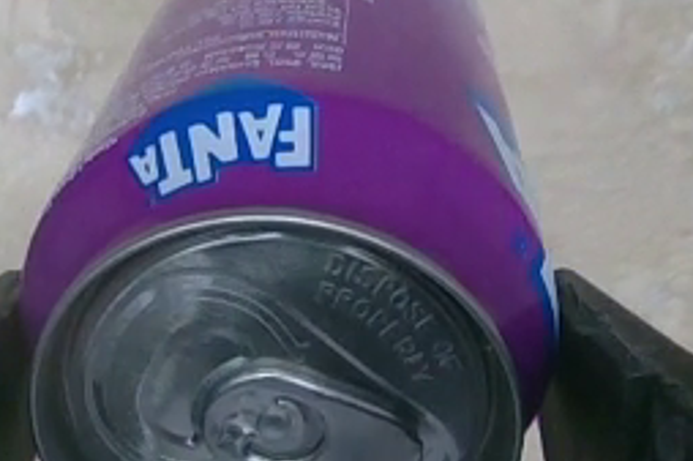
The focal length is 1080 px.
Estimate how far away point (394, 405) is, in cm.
11.8
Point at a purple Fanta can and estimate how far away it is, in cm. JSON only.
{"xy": [290, 282], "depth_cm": 11.2}
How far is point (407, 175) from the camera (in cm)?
11.4
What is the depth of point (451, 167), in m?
0.117
